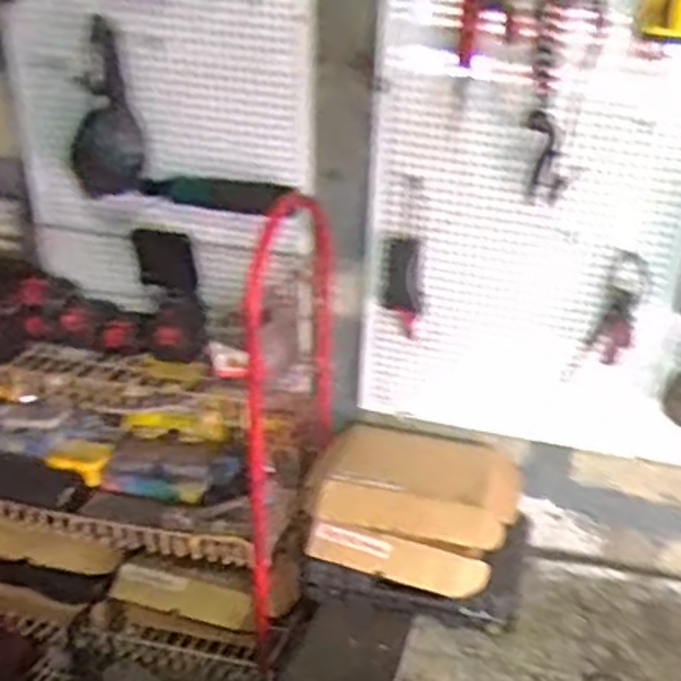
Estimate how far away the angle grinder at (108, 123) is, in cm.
134.2
